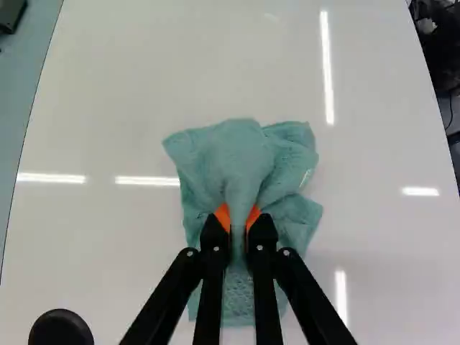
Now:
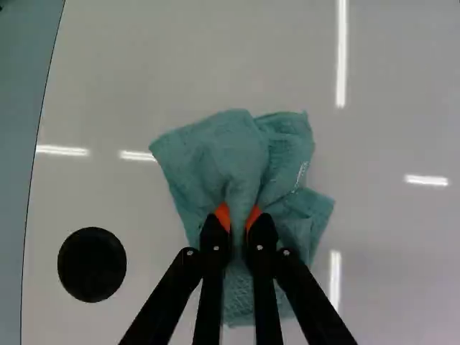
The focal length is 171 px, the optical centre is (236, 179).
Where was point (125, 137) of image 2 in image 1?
[93, 214]
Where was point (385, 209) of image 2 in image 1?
[358, 280]
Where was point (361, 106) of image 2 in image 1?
[326, 172]
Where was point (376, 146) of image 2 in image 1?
[343, 213]
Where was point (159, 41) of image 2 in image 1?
[130, 116]
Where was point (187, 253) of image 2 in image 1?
on the gripper
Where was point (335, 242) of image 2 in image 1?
hidden
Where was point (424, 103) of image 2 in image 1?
[390, 166]
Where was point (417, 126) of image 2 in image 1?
[384, 190]
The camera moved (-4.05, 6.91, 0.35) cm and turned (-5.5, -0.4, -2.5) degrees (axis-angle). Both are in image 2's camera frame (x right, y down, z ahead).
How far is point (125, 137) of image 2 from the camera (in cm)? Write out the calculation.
Same point in image 1: (93, 214)
Lens distortion: small
Corrected for the turn = (93, 214) rotated by (5.5, 0.4, 2.5) degrees = (96, 191)
Parallax in y = 191 - 137 = 54 px
Pixels from centre = 191 - 179 = 12 px
Depth = (focal length * move down - pixels from centre * move ahead) / parallax = (171 * 6.91 - 12 * 0.35) / 54 = (1181.61 - 4.2) / 54 = 1177.41 / 54 = 21.8 cm
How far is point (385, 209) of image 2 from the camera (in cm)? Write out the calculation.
Same point in image 1: (358, 280)
Lens distortion: small
Corrected for the turn = (358, 280) rotated by (5.5, 0.4, 2.5) degrees = (350, 264)
Parallax in y = 264 - 209 = 55 px
Pixels from centre = 264 - 179 = 85 px
Depth = (focal length * move down - pixels from centre * move ahead) / parallax = (171 * 6.91 - 85 * 0.35) / 55 = (1181.61 - 29.75) / 55 = 1151.86 / 55 = 20.9 cm
